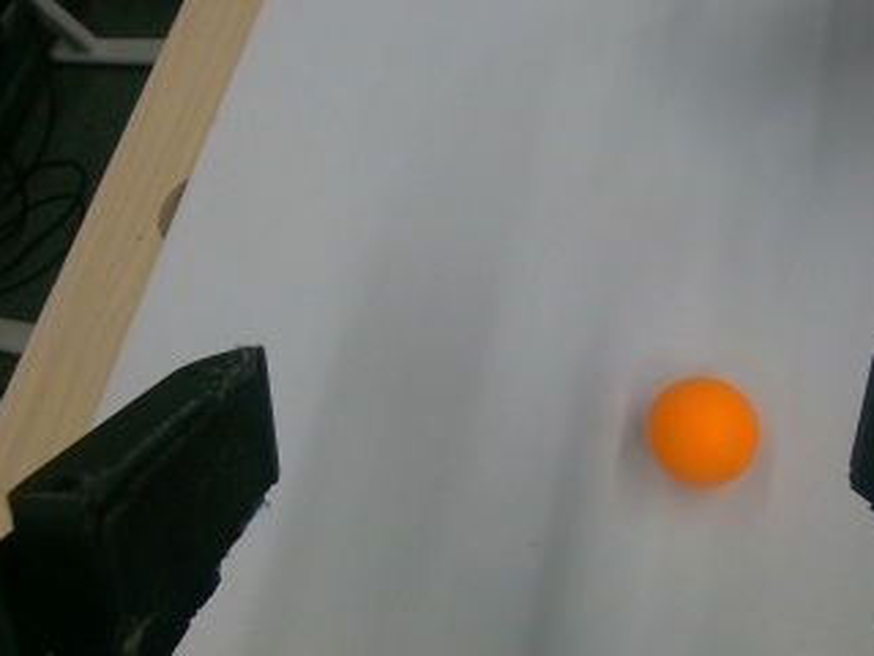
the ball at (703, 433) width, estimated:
0.039 m
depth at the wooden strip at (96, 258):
0.377 m
